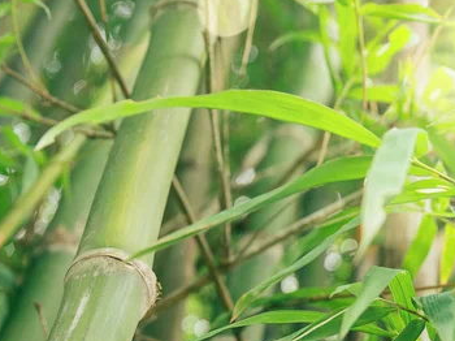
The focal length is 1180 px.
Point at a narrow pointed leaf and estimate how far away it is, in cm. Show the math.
Pixel: (229, 103)
Edges: (50, 129), (377, 137)
Apparent size = √((377 − 50)² + (137 − 129)²) = 327 px
Real size ≈ 19.2 cm
Depth = focal length × real size / apparent size = 1180 × 19.2 / 327 = 69.3 cm
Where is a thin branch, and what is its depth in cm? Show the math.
Pixel: (219, 149)
Edges: (208, 3), (229, 255)
Apparent size = √((229 − 208)² + (255 − 3)²) = 253 px
Real size ≈ 21.3 cm
Depth = focal length × real size / apparent size = 1180 × 21.3 / 253 = 99.3 cm
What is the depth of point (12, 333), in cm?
110.7
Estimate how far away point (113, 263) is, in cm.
78.2
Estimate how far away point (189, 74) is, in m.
0.939
